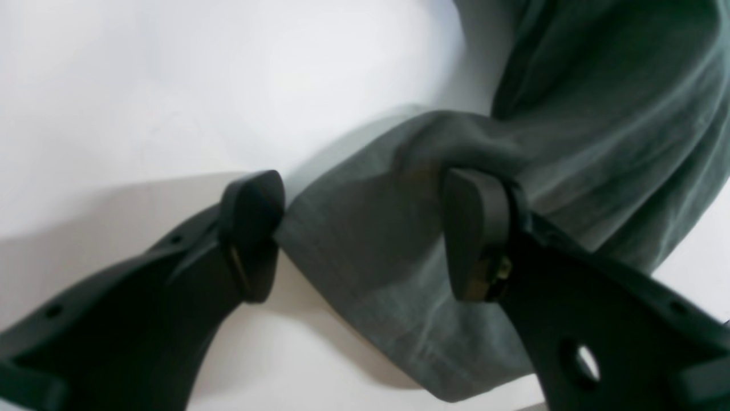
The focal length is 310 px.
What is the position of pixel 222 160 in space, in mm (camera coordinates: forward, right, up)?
(117, -56, 18)

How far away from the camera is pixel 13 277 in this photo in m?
0.10

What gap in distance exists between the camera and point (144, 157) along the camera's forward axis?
0.357 ft

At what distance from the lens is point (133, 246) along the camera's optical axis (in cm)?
11.4

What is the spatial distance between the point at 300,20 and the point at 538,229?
11.2 centimetres

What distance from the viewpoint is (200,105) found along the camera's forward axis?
111 mm

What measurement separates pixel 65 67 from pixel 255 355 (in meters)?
0.12

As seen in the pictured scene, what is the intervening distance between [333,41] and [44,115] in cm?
10.1

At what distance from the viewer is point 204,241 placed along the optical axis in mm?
75

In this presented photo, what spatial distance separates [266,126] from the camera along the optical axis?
120 millimetres

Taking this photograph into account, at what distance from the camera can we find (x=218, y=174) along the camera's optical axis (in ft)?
0.39

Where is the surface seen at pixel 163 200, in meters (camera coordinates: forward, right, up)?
(0.113, -0.076, 0.003)

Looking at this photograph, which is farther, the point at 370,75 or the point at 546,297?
the point at 370,75

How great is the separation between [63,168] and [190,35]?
0.06m

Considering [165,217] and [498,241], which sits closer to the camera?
[498,241]

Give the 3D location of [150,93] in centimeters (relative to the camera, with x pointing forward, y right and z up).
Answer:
(10.6, -7.6, 4.0)

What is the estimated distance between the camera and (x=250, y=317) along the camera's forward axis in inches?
5.07

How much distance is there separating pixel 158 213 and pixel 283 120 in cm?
5.8

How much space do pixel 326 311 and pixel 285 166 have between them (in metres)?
0.07

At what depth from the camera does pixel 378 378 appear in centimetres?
14.7

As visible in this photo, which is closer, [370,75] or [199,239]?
[199,239]
